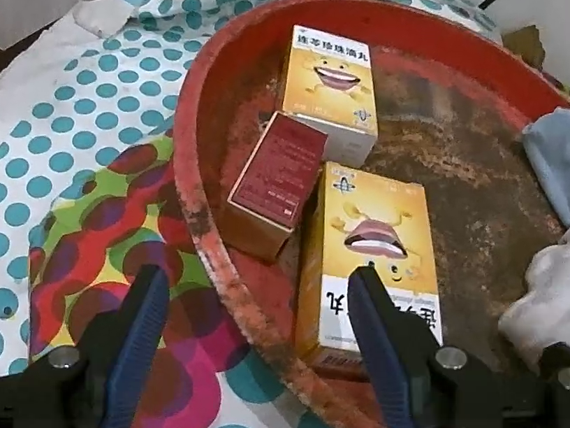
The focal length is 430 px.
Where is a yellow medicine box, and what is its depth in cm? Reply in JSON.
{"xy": [327, 90], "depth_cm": 22.0}
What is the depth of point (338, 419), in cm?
10.5
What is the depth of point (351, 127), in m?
0.21
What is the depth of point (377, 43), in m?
0.32
